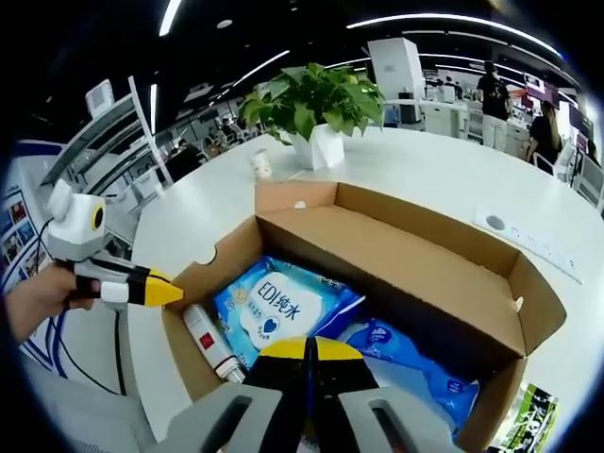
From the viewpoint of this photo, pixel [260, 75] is four hundred thirty-two centimetres away.
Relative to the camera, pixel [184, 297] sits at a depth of nineteen centimetres.
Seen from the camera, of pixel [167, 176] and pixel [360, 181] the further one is pixel [167, 176].
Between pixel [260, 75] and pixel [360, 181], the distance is six hundred fifty-one centimetres.
